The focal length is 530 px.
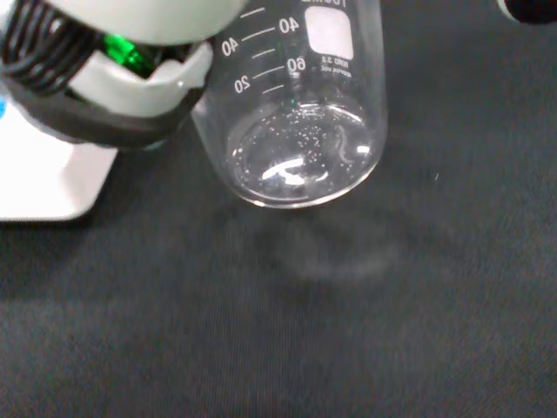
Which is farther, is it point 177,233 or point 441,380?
point 177,233

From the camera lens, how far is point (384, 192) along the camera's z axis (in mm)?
171

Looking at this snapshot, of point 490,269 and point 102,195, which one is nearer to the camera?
point 490,269

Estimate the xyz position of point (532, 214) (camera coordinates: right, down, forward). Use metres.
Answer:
(0.076, 0.001, 0.162)

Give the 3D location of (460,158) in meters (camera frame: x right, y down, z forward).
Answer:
(0.061, -0.018, 0.182)

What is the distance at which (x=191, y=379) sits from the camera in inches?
5.01

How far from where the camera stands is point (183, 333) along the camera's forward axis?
137 mm

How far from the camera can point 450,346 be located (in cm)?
13.1

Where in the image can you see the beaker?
(300, 131)

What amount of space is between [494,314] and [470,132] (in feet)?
0.260

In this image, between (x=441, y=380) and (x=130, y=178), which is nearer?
(x=441, y=380)

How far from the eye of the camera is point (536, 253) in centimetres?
15.0

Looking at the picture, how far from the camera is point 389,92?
0.214 metres

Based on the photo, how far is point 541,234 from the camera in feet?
0.511

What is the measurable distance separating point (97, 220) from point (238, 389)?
7.4 centimetres

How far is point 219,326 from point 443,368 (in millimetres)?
56

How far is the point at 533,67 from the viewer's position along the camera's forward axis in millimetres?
223
